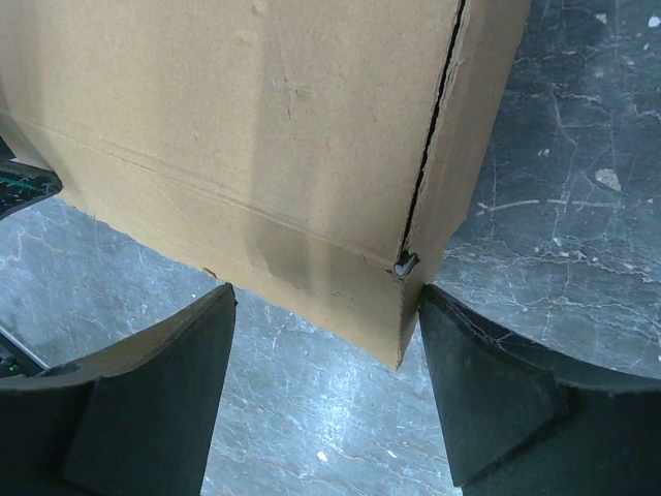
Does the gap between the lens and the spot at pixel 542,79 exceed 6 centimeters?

yes

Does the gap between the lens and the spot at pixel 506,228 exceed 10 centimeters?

yes

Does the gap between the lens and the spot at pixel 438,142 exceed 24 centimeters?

no

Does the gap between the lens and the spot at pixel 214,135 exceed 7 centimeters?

yes

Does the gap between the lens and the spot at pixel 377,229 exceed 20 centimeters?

no

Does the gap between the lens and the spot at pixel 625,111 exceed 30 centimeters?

no

